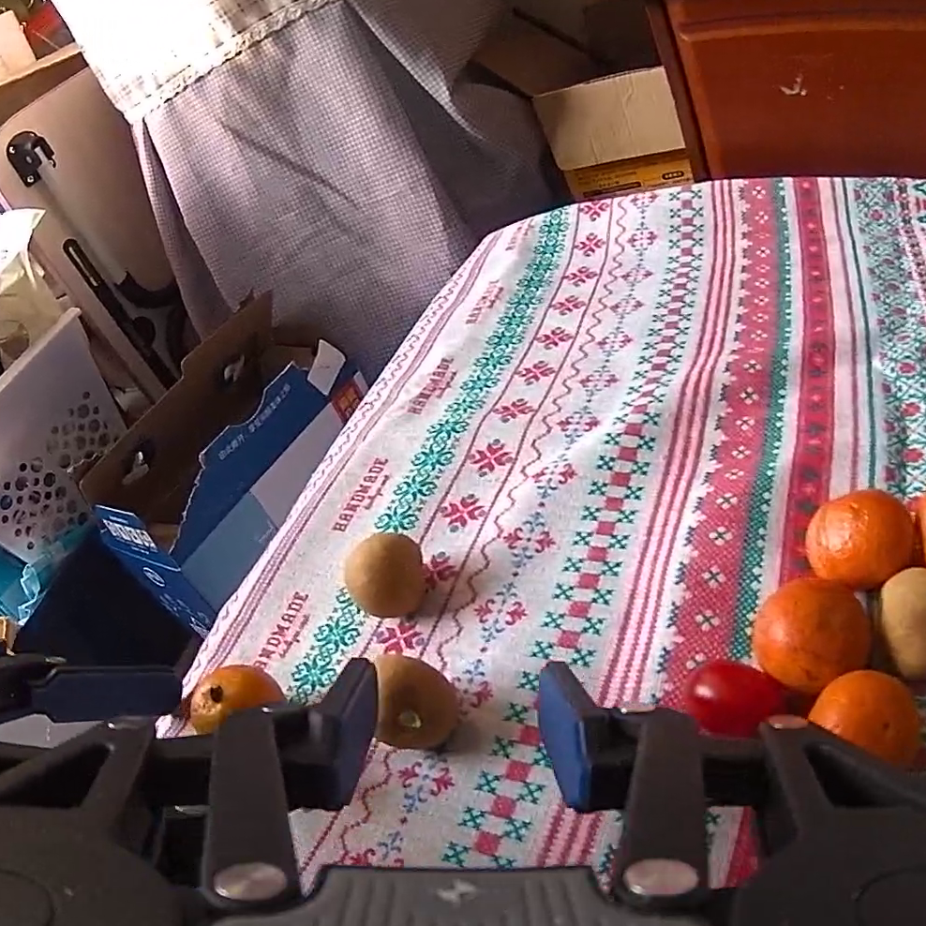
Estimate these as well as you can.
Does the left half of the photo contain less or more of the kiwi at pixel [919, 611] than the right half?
Less
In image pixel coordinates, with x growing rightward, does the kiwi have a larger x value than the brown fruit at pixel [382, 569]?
Yes
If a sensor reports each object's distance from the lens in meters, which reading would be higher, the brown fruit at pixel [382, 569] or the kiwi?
The brown fruit
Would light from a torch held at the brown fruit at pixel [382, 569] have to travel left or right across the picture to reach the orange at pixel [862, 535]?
Right
